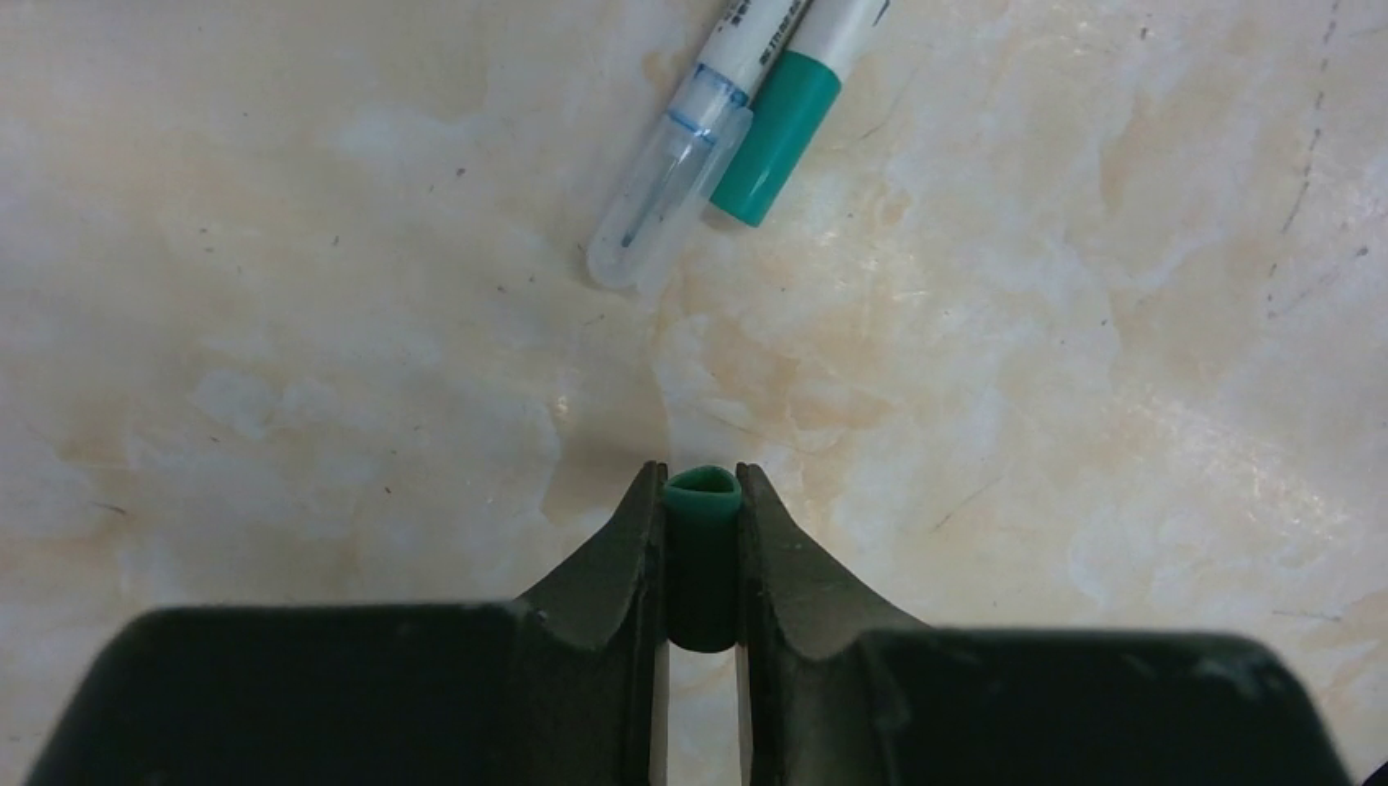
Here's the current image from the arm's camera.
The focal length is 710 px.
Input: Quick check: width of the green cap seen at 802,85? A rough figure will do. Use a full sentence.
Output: From the image, the width of the green cap seen at 802,85 is estimated at 1 cm.
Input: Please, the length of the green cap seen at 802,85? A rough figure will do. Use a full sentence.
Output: Physically, the green cap seen at 802,85 is about 3 cm in length.
